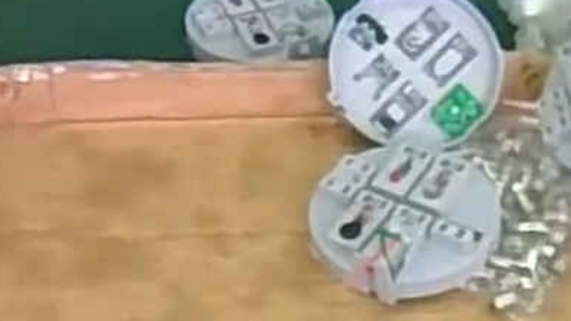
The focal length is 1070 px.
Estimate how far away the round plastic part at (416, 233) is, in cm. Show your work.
Edges: (307, 223), (501, 223)
Real size ~ 10.7 cm
Apparent size = 501 - 307 = 194 px
Distance from the camera = focal length * real size / apparent size = 1070 * 10.7 / 194 = 59.0 cm
